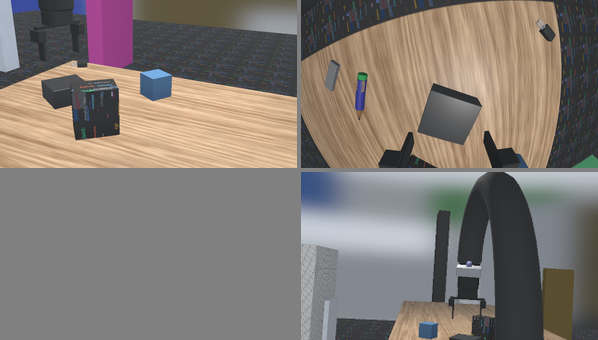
[request] How far would I have to move to get from the surface at <473, 100> to the plug at <545, 30> in a straight line?
A: 0.09 metres
B: 0.05 metres
C: 0.31 metres
D: 0.16 metres
[reply] D
[request] How far from the marker at <360, 93> is the block at <332, 75>?
A: 0.07 metres
B: 0.04 metres
C: 0.02 metres
[reply] A
[request] If I'm looking through this camera, how far away is the marker at <360, 93>?
A: 0.04 metres
B: 0.20 metres
C: 0.11 metres
D: 0.06 metres
[reply] B
[request] What distance separates the surface at <308, 55> from the camera?
A: 0.55 metres
B: 0.82 metres
[reply] B
